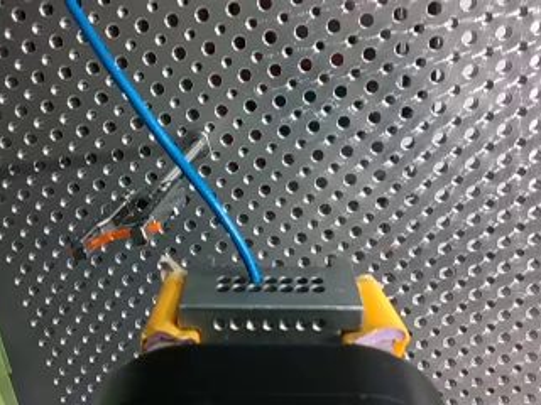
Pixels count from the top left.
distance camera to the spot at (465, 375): 386 millimeters
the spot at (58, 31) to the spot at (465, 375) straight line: 376 millimeters
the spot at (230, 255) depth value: 374 millimeters
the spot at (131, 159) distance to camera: 353 millimeters
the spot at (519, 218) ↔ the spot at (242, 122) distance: 196 millimeters
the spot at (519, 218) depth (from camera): 344 millimeters
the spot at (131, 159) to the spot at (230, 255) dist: 99 millimeters
